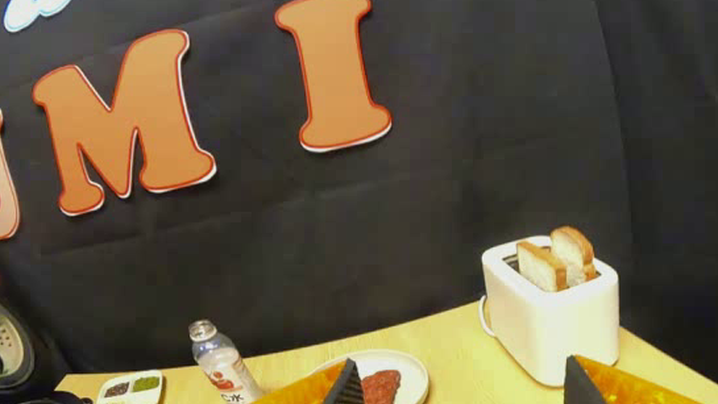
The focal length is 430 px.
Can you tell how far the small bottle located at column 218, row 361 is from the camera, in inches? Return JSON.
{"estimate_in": 19.3}
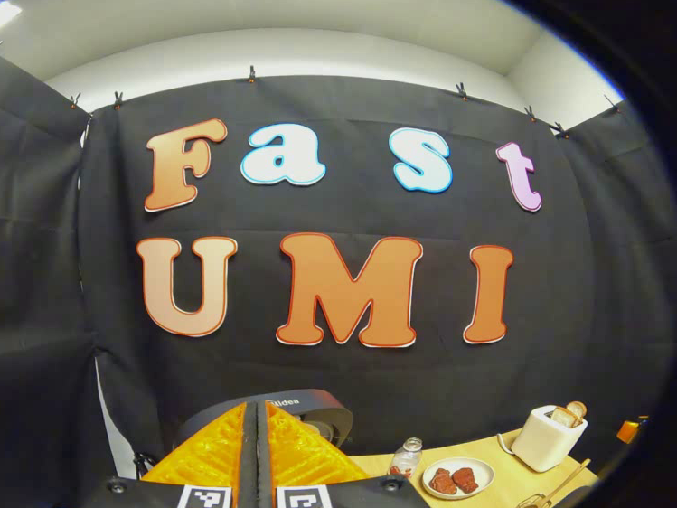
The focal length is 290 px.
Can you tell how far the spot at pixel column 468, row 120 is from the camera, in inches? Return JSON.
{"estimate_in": 32.9}
